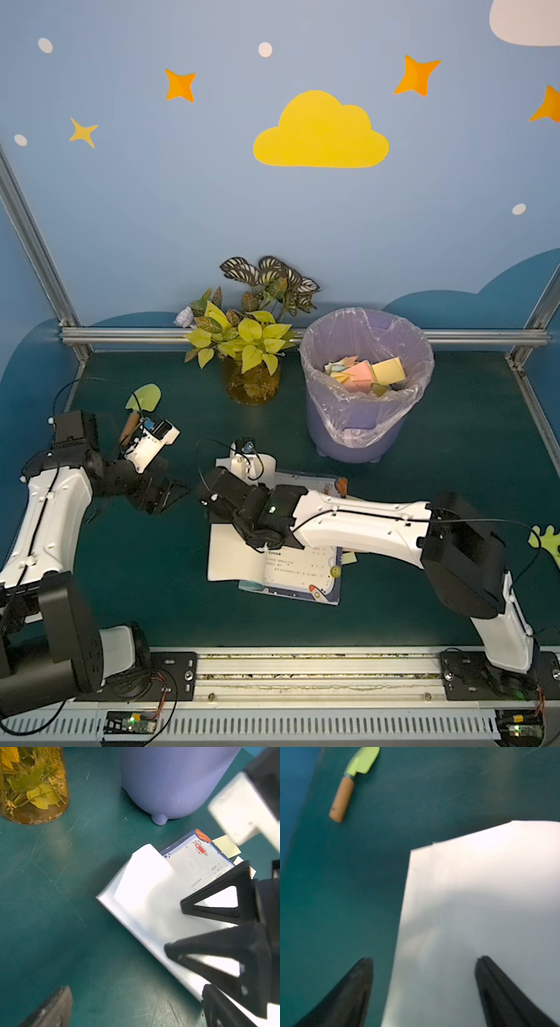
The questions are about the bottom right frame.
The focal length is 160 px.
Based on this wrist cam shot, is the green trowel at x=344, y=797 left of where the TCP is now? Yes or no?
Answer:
yes
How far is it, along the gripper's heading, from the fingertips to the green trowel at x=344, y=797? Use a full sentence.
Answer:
In the gripper's forward direction, the gap from the tips to the green trowel at x=344, y=797 measures 11.2 inches.
